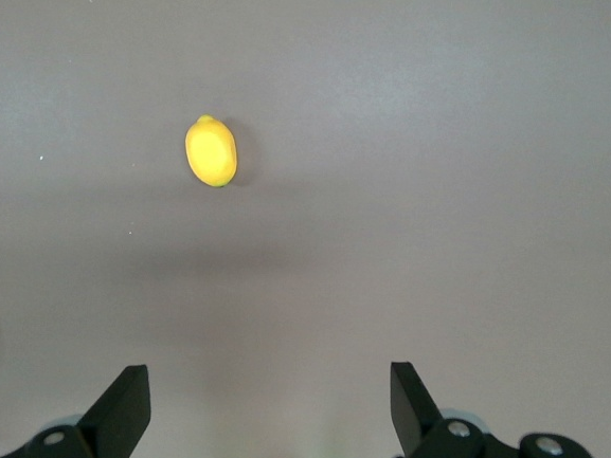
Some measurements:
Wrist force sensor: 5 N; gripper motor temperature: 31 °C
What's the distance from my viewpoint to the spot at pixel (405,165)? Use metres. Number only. 0.550
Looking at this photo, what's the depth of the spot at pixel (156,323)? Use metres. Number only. 0.616
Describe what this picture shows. A yellow lemon sits on a plain grey surface, with two black gripper fingers reaching in from the bottom corners.
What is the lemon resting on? The lemon is resting on a plain grey surface.
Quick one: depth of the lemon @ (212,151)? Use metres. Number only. 0.498
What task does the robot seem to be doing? It may be getting ready to pick something up, since its gripper is open and empty.
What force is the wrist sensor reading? The wrist force sensor reads 5 N.
